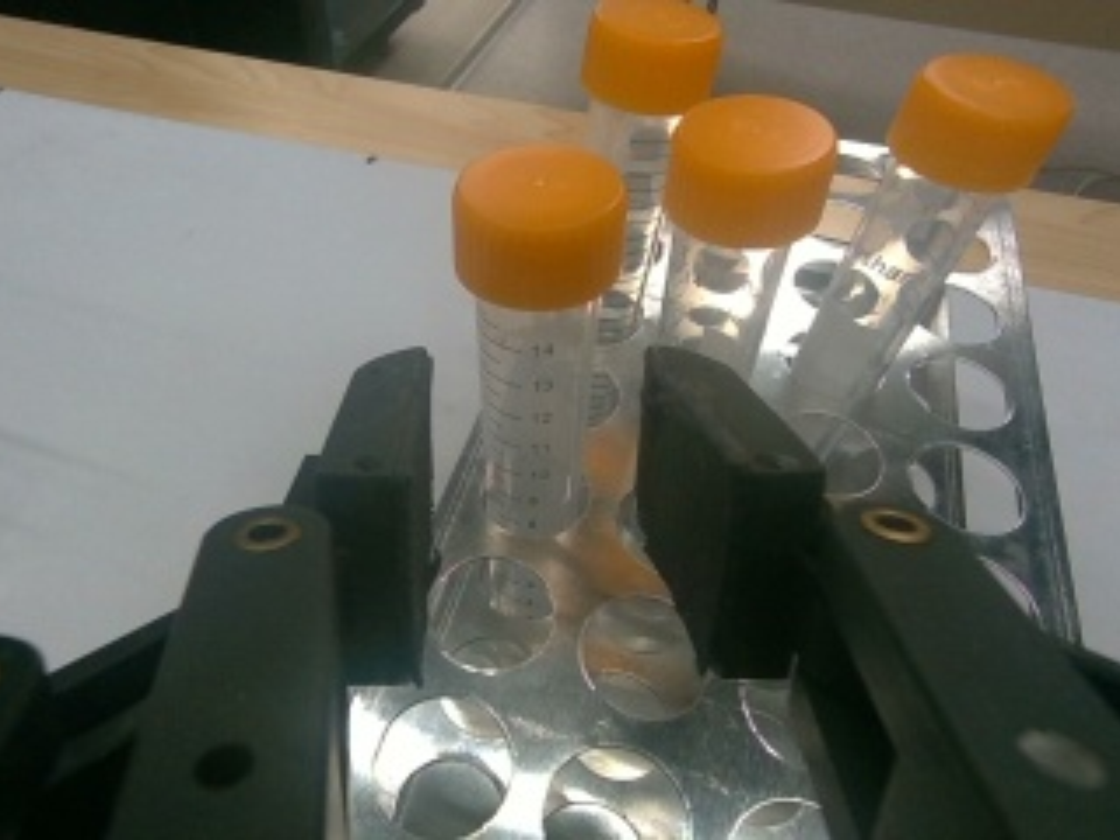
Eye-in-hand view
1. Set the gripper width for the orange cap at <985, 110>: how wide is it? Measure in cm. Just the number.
2.0
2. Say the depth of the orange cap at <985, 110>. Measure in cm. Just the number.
10.2
